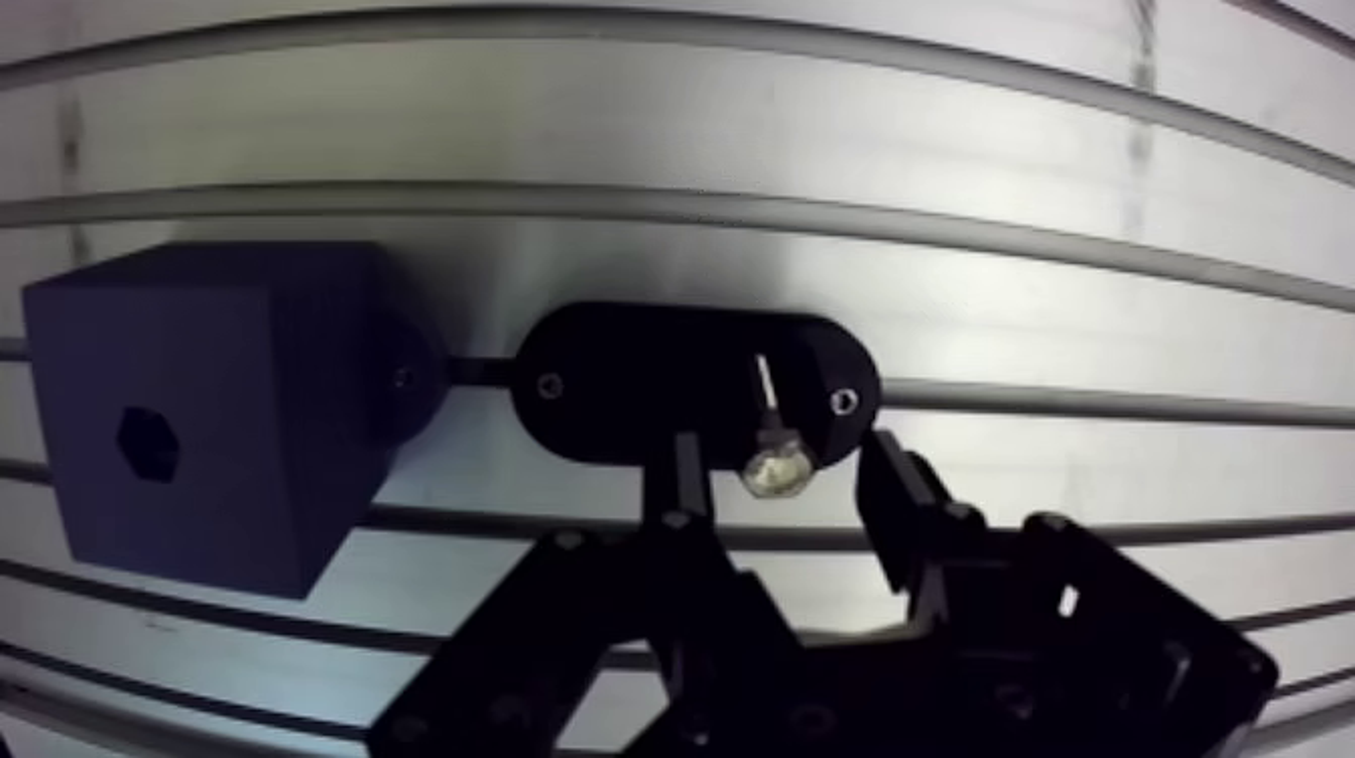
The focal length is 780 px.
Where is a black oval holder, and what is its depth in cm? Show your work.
Pixel: (605, 384)
Edges: (508, 377), (880, 399)
Size in the image = √((880 - 508)² + (399 - 377)²) = 373 px
True size ≈ 10.5 cm
Depth = focal length × true size / size in the image = 780 × 10.5 / 373 = 22.0 cm
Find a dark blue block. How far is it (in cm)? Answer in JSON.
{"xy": [204, 414], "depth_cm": 15.0}
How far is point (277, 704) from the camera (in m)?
0.262
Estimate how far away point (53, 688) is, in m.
0.266
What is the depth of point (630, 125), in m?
0.201
